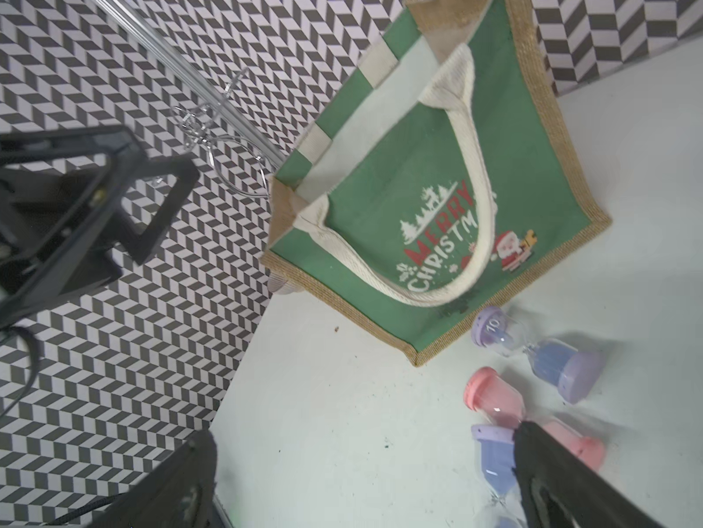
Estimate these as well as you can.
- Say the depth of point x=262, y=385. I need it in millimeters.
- Roughly 582 mm from the viewpoint.
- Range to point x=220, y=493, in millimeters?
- It's about 496 mm away.
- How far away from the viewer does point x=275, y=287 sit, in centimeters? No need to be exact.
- The camera is 65 cm from point x=275, y=287.
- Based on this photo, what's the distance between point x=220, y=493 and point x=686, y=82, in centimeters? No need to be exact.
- My estimate is 84 cm.
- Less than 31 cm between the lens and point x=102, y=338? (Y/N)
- N
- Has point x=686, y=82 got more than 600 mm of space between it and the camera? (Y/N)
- N
